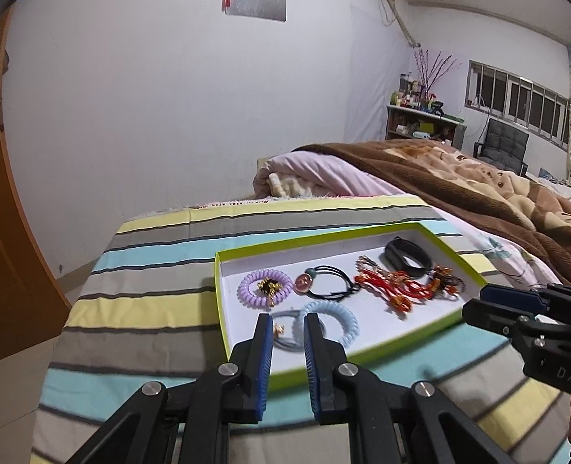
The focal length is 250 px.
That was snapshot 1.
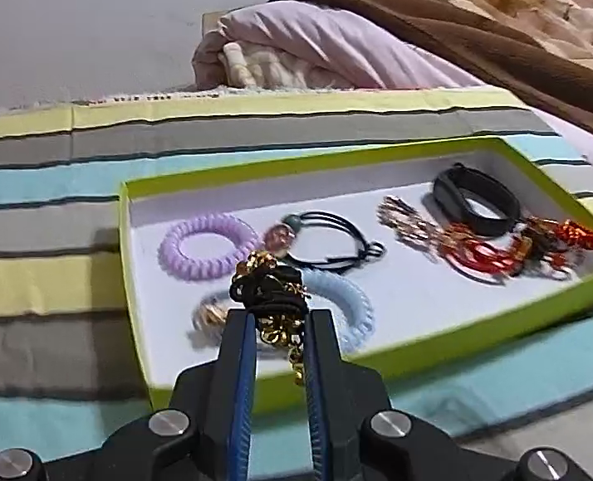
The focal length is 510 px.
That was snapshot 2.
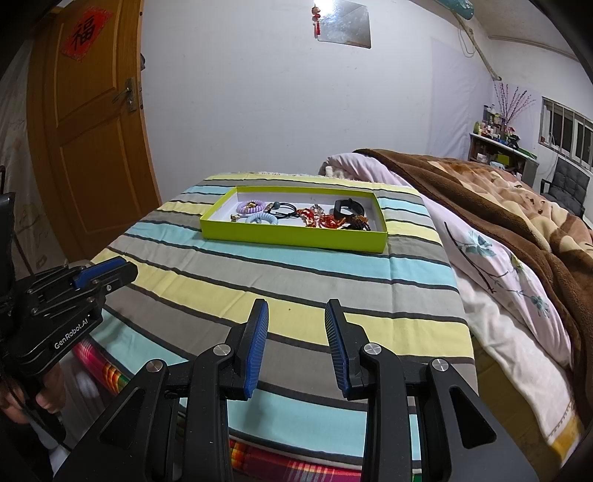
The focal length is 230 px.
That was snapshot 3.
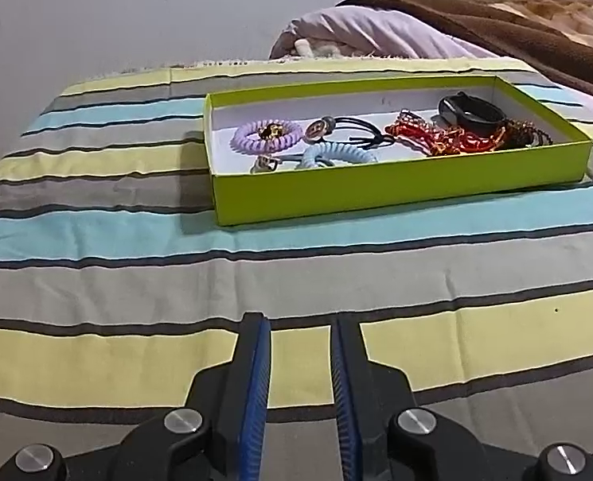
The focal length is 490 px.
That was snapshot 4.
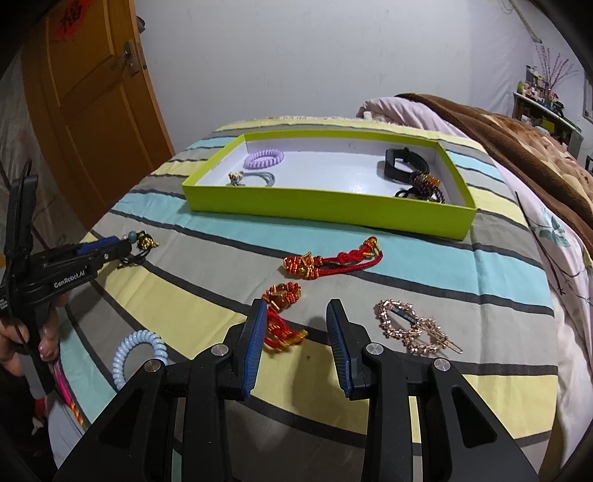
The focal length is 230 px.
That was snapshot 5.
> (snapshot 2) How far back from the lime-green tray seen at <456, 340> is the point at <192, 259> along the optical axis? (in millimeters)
~59 millimeters.
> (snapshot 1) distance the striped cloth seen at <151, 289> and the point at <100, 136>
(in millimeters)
~1004 millimeters.
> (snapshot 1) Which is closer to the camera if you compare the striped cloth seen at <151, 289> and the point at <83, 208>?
The striped cloth seen at <151, 289>.
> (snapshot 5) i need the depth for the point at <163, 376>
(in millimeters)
~61 millimeters.
